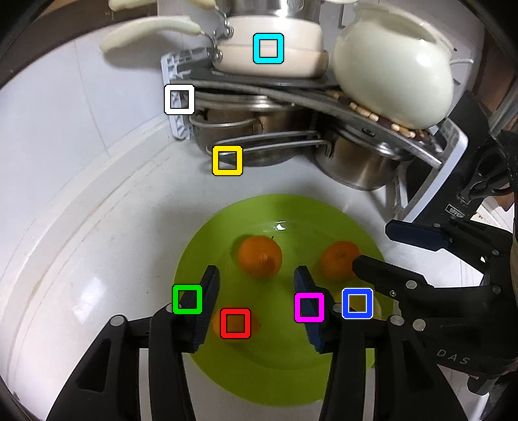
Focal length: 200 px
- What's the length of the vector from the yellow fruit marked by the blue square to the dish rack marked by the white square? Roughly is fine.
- It's about 35 centimetres.
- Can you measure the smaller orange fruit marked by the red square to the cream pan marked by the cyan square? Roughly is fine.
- 28 centimetres or so.
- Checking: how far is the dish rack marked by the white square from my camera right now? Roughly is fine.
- Somewhere near 26 centimetres.
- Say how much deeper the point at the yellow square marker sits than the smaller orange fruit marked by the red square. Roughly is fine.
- Approximately 15 centimetres.
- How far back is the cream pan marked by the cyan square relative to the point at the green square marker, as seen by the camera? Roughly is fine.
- Just about 8 centimetres.
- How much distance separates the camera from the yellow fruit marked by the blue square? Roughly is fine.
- 13 centimetres, roughly.
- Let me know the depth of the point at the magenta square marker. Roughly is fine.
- About 8 centimetres.
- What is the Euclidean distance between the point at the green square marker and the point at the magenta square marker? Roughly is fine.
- Just about 6 centimetres.
